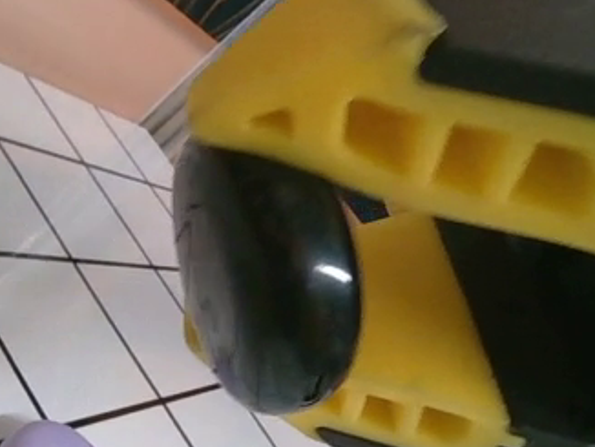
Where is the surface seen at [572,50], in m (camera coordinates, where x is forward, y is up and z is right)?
(0.088, 0.021, 0.033)

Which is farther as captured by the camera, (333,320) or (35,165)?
(35,165)

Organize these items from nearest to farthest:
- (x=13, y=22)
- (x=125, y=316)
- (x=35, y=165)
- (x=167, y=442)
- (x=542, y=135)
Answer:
(x=542, y=135), (x=167, y=442), (x=125, y=316), (x=35, y=165), (x=13, y=22)

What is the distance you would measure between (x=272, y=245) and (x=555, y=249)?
0.084m

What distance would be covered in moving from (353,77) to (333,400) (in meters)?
0.072

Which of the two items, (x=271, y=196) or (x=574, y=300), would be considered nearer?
(x=271, y=196)

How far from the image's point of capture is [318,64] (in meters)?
0.094

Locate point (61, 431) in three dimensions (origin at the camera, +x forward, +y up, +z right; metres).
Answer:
(0.273, -0.081, -0.092)

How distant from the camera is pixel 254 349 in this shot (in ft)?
0.335

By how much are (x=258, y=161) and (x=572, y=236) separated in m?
0.044

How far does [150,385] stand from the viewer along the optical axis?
15.60 inches

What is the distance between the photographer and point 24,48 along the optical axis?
0.596 m

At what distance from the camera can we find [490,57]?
3.42 inches

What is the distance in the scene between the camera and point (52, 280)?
38.6 cm

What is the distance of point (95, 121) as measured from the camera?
634 millimetres

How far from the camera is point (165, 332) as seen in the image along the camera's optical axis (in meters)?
0.457

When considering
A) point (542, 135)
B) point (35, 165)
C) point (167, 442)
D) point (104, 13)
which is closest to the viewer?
point (542, 135)

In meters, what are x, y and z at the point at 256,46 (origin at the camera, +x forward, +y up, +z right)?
(0.106, 0.026, -0.006)

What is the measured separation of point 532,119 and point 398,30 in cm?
2.0

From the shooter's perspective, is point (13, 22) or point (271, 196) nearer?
point (271, 196)

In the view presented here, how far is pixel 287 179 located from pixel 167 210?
0.540 meters

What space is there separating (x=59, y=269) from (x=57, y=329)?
0.053 metres

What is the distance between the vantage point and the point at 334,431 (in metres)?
0.146
